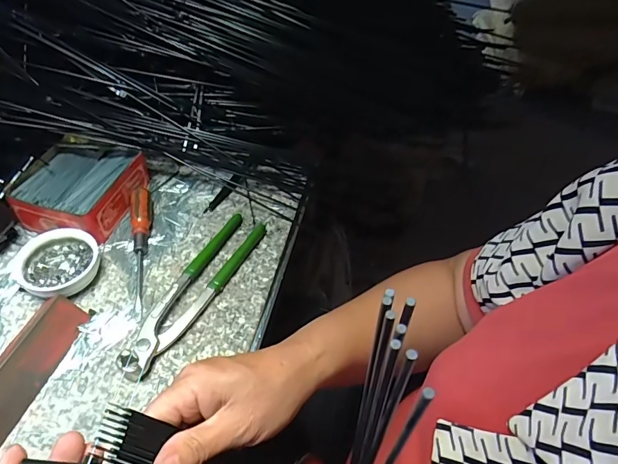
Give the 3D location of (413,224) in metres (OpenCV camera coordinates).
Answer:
(0.336, -0.023, 1.404)

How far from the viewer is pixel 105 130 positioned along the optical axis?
459mm

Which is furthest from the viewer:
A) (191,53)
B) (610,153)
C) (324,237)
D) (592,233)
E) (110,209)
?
(610,153)

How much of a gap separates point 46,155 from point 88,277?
0.180 m

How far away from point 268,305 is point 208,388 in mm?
151

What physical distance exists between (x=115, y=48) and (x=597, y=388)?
0.520m

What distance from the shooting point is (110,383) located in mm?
330

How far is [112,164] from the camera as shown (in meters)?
0.466

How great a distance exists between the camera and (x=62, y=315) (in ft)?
1.145

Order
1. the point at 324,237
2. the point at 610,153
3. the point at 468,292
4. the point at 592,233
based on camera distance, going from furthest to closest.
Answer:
the point at 610,153, the point at 324,237, the point at 468,292, the point at 592,233

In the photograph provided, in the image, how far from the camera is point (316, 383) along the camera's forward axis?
294 millimetres

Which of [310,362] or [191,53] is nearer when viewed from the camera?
[310,362]

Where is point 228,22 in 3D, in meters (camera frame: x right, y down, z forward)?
(-0.096, -0.247, 0.490)

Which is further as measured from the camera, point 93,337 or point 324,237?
point 324,237

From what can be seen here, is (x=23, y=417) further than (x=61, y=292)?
No

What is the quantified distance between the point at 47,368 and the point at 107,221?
158 mm

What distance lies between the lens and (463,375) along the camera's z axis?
11.11 inches

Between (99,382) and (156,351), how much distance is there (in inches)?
1.97

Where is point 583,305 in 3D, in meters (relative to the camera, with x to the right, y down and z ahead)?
(0.145, 0.039, 0.237)

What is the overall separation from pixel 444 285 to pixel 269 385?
0.199 metres

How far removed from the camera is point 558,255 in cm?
25.4

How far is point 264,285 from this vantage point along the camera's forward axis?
414mm

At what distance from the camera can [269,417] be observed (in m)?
0.264
